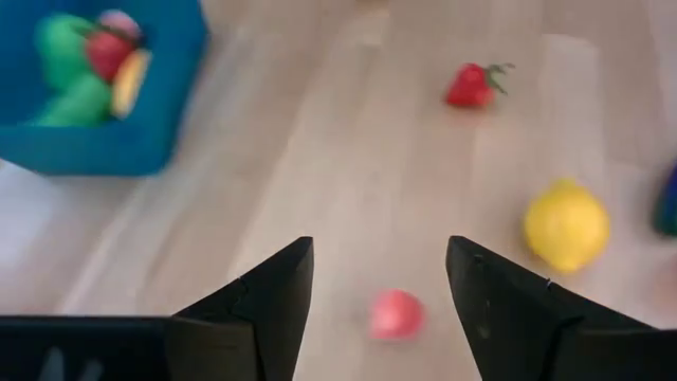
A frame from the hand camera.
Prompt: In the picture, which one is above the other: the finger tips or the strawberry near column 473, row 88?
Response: the strawberry near column 473, row 88

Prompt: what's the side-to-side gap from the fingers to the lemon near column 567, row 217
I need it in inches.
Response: right 4.7

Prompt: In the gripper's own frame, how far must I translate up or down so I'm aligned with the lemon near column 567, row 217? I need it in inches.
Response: down 1.0

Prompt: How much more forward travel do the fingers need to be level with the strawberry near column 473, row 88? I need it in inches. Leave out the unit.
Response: 7.0

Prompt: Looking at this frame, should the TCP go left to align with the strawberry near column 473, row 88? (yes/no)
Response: no

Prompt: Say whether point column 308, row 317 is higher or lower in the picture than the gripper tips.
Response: lower

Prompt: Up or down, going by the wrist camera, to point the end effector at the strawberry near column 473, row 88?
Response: up

